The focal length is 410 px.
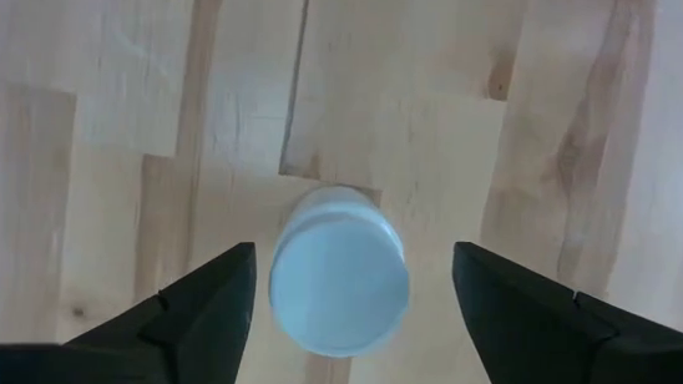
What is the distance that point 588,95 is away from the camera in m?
0.175

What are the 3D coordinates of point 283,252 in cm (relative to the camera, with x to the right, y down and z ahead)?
(-1.5, 1.6, 10.6)

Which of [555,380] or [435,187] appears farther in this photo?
[435,187]

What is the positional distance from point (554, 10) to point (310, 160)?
11.9cm

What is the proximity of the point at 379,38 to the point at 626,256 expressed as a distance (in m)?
0.142

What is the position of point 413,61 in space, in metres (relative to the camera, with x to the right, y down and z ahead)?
(0.030, -0.054, 0.170)

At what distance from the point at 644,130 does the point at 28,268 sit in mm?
275

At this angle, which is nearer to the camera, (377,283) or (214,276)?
(214,276)

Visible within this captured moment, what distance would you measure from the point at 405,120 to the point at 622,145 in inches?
3.73

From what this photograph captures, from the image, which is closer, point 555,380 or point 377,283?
point 555,380

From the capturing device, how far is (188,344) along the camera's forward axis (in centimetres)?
6.4

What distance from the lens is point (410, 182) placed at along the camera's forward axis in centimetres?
17.1

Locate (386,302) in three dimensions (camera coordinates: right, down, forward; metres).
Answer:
(0.012, 0.029, 0.108)

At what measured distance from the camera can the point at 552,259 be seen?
17.7 centimetres

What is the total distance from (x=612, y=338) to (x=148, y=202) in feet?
0.541

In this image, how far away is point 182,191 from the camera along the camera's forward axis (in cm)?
16.9

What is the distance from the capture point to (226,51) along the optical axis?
0.165 m

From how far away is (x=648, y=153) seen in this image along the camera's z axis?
17.7cm

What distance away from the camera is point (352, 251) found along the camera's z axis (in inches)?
4.19

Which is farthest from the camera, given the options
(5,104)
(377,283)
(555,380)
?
(5,104)

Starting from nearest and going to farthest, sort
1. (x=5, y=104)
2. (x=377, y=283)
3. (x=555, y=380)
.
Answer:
(x=555, y=380), (x=377, y=283), (x=5, y=104)

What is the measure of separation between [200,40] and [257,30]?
2.4cm

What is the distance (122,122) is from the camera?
0.543 ft
